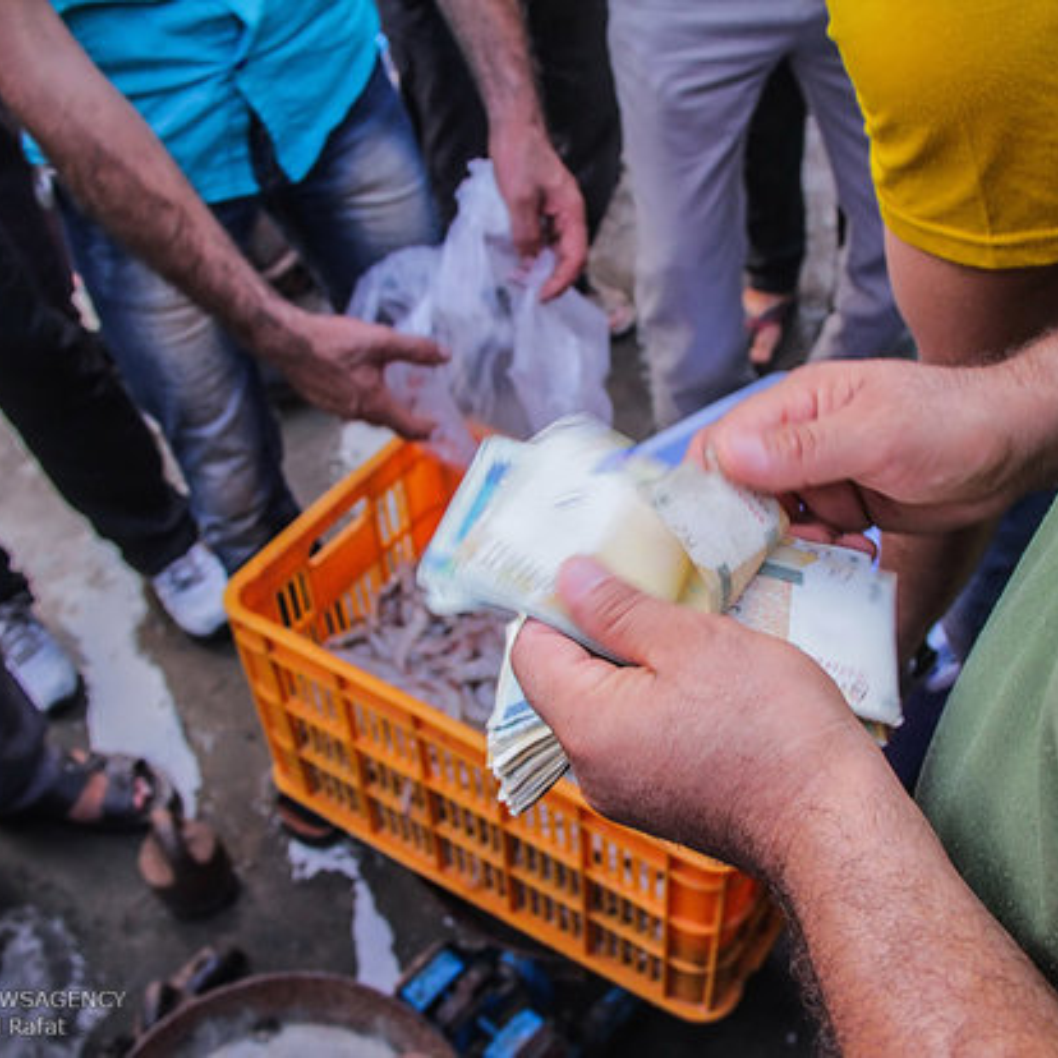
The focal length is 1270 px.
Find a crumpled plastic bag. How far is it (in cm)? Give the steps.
Position in the image: (486, 328)
Opposite edges: (428, 246), (550, 420)
Size in the image = √((550 - 428)² + (420 - 246)²) = 213 px
Physical size ≈ 22.7 cm
Depth = focal length · physical size / size in the image = 1270 · 22.7 / 213 = 135.3 cm
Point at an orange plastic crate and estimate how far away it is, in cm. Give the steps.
Position in the image: (451, 780)
Opposite edges: (256, 555), (716, 1015)
Size in the image = √((716 - 256)² + (1015 - 555)²) = 651 px
Physical size ≈ 58.5 cm
Depth = focal length · physical size / size in the image = 1270 · 58.5 / 651 = 114.1 cm
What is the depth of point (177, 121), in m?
1.293
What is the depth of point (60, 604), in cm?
175.5
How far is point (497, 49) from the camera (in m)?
1.443
